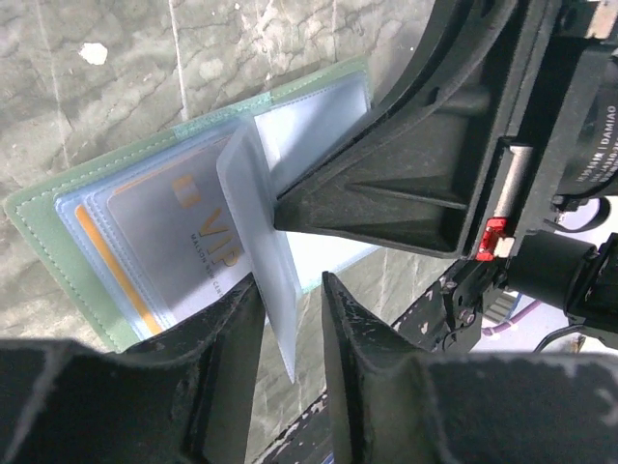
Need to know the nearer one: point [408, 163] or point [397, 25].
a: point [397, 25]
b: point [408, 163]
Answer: b
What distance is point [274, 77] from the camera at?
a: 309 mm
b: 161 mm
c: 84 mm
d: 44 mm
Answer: b
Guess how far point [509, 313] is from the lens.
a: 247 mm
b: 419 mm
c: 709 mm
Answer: b
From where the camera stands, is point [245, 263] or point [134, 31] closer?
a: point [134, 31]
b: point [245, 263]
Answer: a
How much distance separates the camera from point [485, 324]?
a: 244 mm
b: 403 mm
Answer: b
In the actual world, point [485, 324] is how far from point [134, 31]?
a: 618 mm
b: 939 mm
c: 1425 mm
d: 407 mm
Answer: d
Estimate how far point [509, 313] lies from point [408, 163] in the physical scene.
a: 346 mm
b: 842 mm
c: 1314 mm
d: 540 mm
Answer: a
